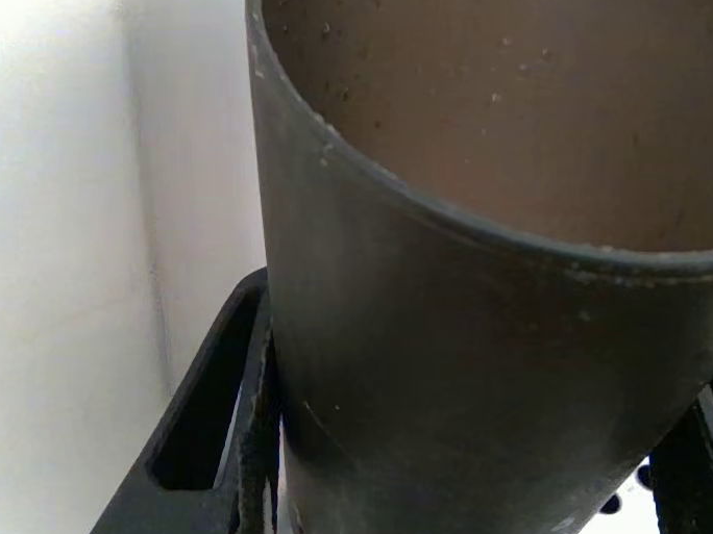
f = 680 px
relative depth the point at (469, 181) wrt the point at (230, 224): 4 centimetres
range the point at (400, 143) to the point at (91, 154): 8 centimetres
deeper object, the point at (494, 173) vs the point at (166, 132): the point at (494, 173)
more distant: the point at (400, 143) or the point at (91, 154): the point at (400, 143)
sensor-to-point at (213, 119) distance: 10 centimetres
